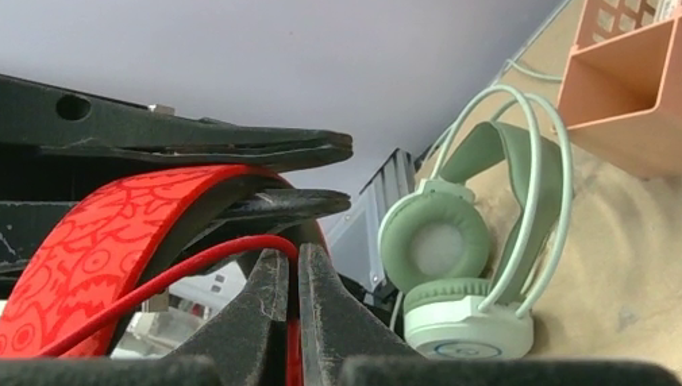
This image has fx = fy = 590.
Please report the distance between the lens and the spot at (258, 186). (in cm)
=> Approx. 16.6 cm
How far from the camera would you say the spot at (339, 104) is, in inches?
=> Approx. 30.3 in
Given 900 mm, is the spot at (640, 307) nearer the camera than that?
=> Yes
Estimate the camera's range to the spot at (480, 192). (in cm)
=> Approx. 62.5 cm
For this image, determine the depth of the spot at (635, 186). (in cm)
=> Approx. 45.4 cm
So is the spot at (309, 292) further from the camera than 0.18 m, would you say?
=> No
